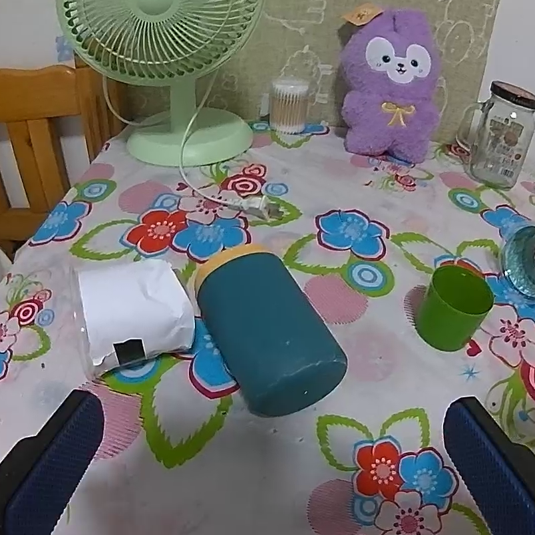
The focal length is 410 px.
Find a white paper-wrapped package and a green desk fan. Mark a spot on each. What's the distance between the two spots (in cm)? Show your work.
White paper-wrapped package: at (135, 315), depth: about 23.4 cm
Green desk fan: at (162, 12), depth: about 32.3 cm
Offset in the image plane: about 27.7 cm
Depth offset = 32.3 - 23.4 = 8.9 cm
Straight-line distance = sqrt(offset in the image plane^2 + depth offset^2) = sqrt(27.7^2 + 8.9^2) = 29.1 cm
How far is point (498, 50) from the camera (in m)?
0.501
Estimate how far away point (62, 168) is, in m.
0.658
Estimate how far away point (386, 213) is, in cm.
43.1
